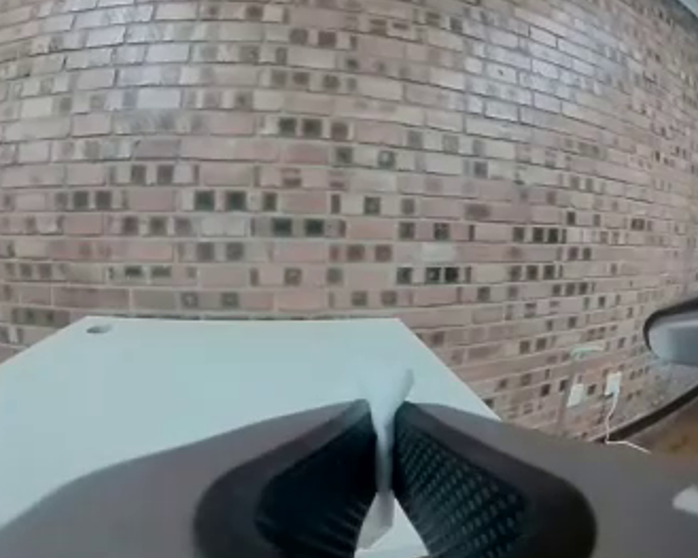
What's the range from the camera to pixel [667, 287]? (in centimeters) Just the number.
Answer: 106.3
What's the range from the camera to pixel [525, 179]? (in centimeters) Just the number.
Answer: 83.9
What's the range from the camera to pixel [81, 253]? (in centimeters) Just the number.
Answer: 68.3
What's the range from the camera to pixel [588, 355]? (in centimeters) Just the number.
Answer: 101.5
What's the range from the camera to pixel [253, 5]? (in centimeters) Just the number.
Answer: 63.2
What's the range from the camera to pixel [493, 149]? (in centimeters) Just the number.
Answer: 80.5
